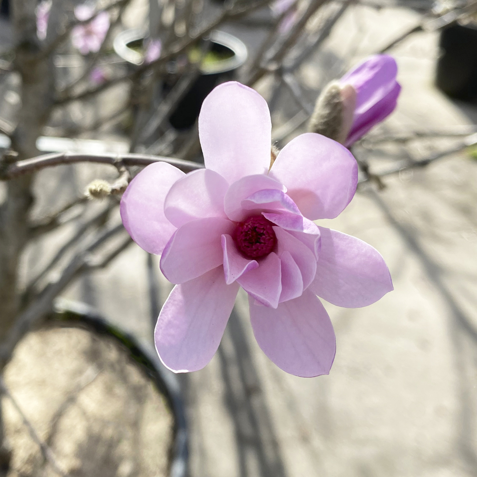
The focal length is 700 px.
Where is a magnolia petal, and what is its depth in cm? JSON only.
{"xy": [194, 321], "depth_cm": 26.5}
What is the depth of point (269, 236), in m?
0.275
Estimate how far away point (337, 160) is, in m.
0.256
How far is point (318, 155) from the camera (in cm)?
25.8
